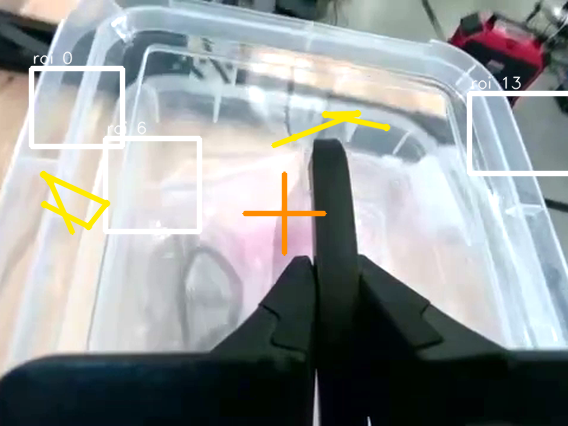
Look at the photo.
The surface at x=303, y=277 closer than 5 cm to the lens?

No.

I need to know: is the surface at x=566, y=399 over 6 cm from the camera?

No.

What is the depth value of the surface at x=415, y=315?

~6.8 cm.

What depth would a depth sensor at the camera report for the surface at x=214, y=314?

~27.2 cm.

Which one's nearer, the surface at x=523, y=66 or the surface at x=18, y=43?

The surface at x=18, y=43.

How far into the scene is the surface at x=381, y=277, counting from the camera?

~8.6 cm.

